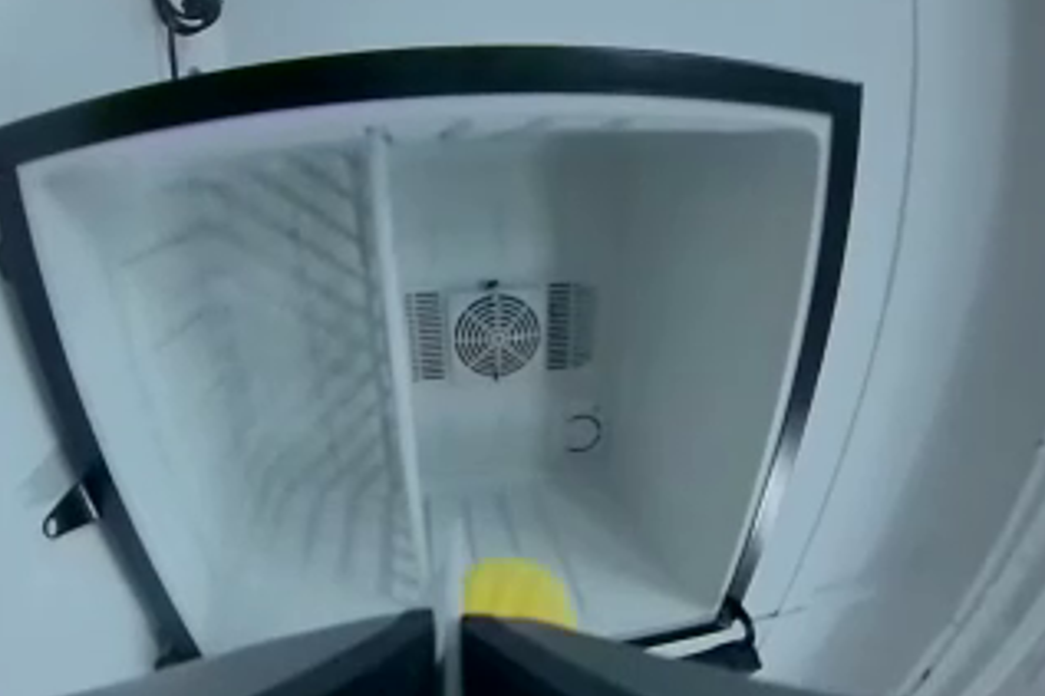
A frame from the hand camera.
(1) Before I pick it up, is the fan located at 499,334 wider than 5 cm? Write 1 for yes and 0 for no.
Solution: 1
